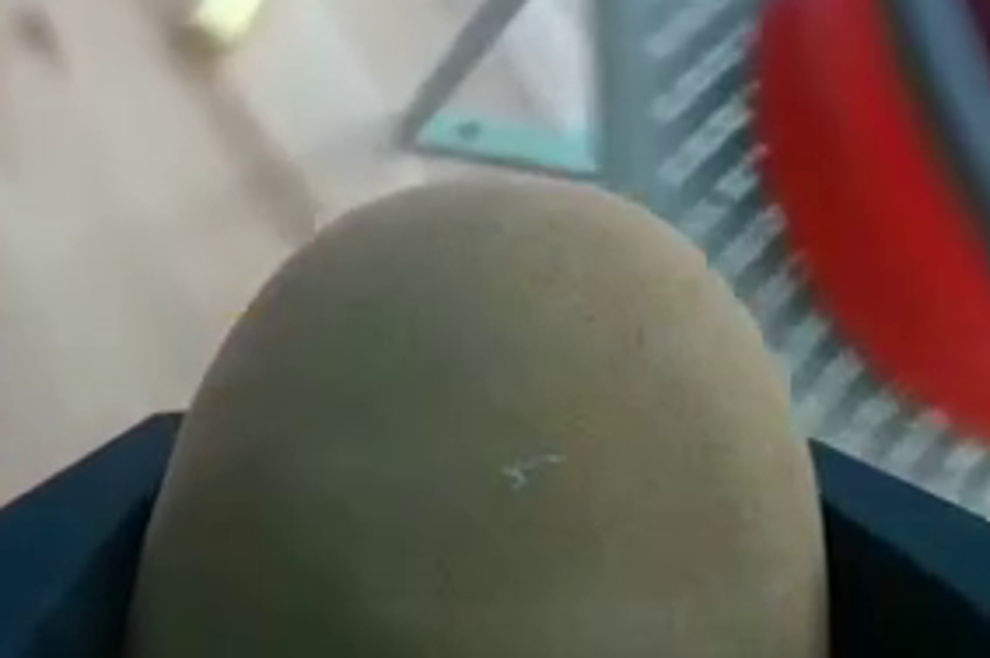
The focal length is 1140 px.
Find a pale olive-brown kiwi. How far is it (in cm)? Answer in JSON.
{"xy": [484, 603], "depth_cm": 7.0}
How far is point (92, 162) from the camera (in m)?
0.346
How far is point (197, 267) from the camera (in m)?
0.348
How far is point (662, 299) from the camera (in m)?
0.082
